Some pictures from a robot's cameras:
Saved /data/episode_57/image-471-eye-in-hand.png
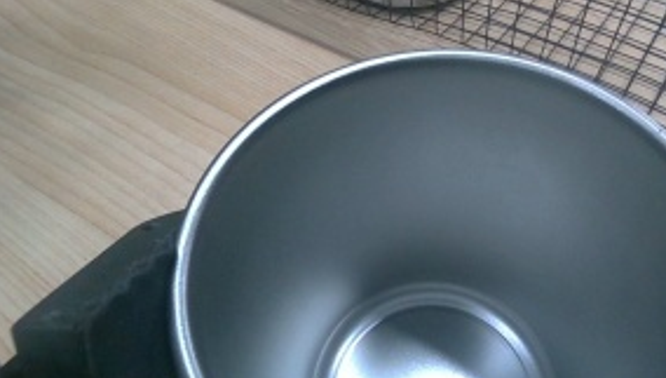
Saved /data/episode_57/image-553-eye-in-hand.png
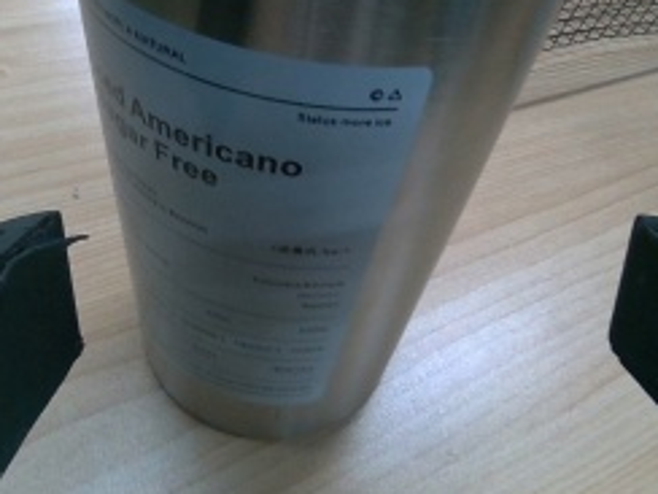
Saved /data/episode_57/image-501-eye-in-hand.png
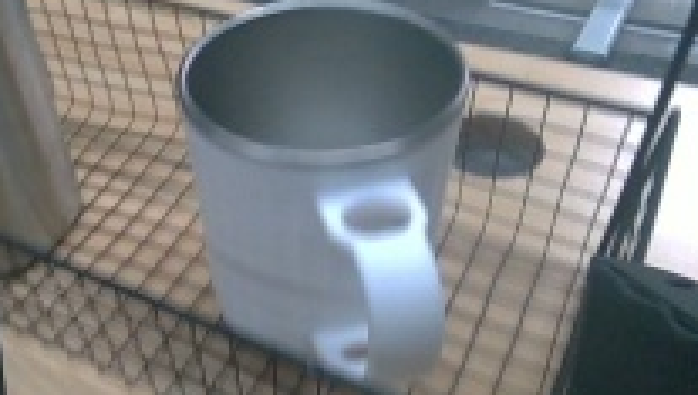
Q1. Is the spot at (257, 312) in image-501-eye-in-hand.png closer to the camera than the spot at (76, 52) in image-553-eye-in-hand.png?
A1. Yes

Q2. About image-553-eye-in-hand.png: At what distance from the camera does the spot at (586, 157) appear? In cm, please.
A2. 29.7

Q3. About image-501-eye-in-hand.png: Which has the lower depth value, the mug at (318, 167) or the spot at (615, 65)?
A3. mug at (318, 167)

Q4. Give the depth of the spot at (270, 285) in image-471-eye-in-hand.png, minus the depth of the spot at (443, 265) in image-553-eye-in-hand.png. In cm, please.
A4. -14.6

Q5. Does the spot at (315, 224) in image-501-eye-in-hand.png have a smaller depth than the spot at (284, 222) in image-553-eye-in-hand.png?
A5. No

